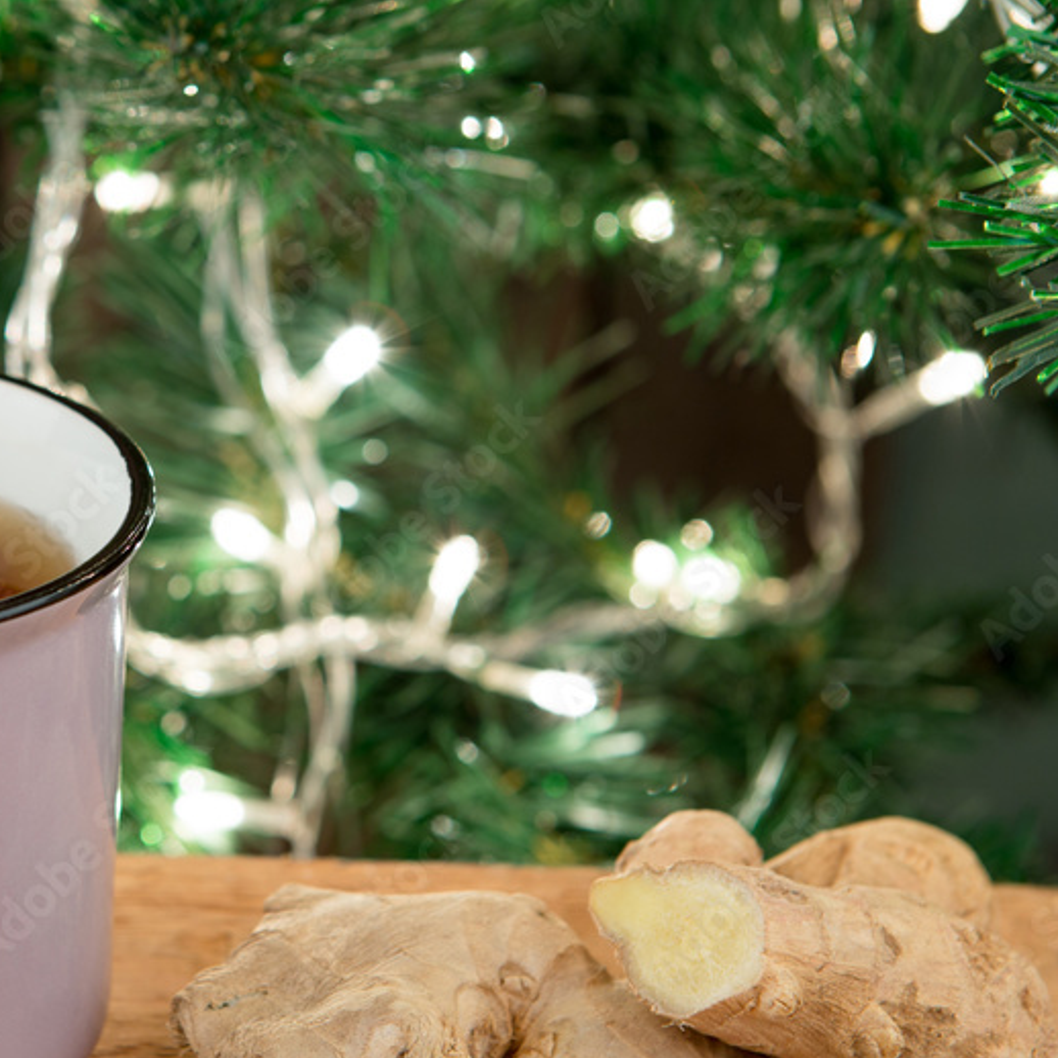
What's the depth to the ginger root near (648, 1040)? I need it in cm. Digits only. 37.7
